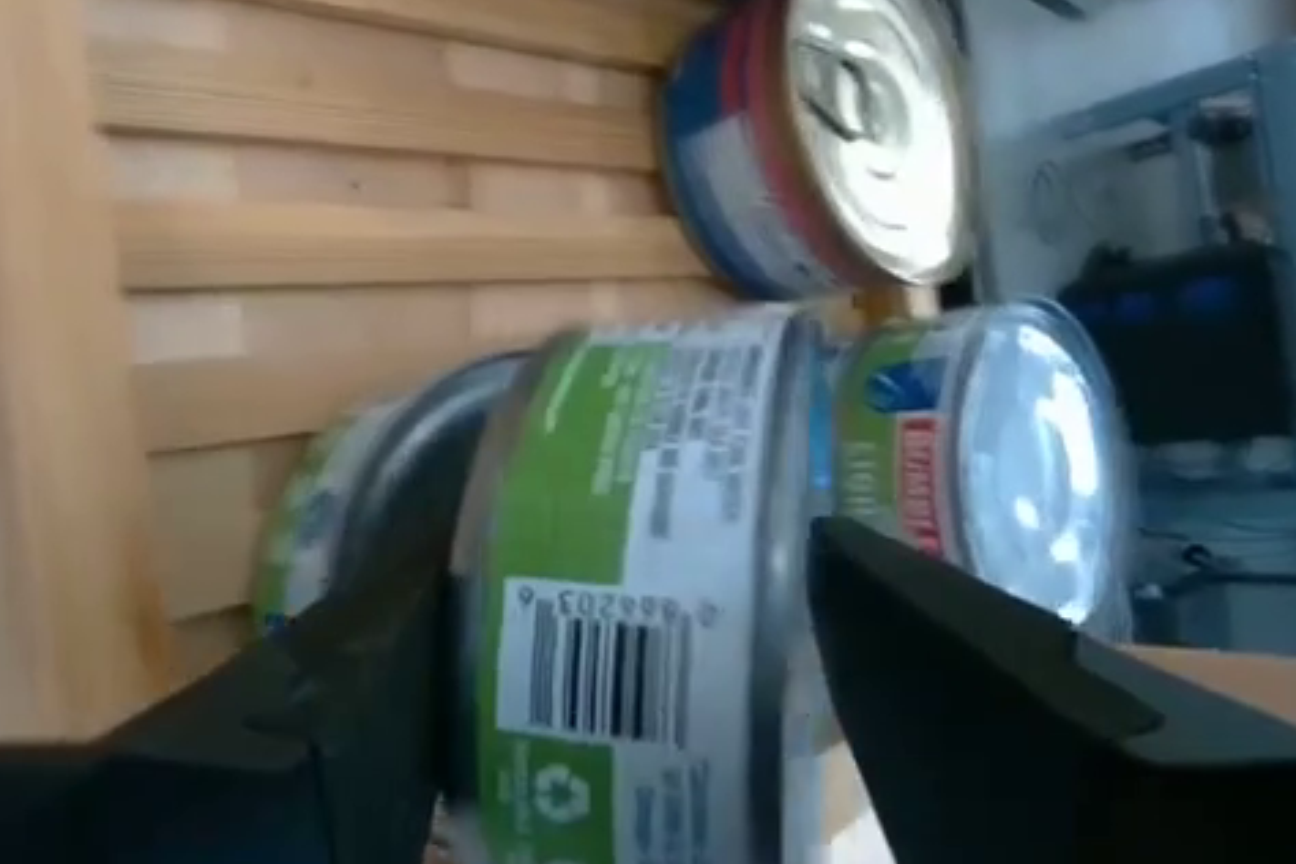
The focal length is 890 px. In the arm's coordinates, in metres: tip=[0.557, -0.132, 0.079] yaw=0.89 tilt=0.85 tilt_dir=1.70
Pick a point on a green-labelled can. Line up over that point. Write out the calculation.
Green-labelled can: at (630, 649)
Spot straight below the gripper: (353, 585)
Gap right in the image ~ -0.017 m (as if seen from straight overhead; perspective puts the point's pixel right of the landing spot)
Gap up in the image ~ -0.008 m
Image right, in the arm's axes = (cos(yaw), sin(yaw)) = (cos(0.89), sin(0.89)) = (0.629, 0.777)
Image up, in the arm's axes = (-sin(yaw), cos(yaw)) = (-0.777, 0.629)
Move = gap right * image right + gap up * image up = -0.017 * (0.629, 0.777) + (-0.008) * (-0.777, 0.629) = (-0.004, -0.018) m
Target = tip + move = (0.557, -0.132) + (-0.004, -0.018) = (0.553, -0.150) m
Distance to move = sqrt((-0.004)**2 + (-0.018)**2) = 0.018 m
Lined up already (within 0.02 m)? 0.018 < 0.02, so yes
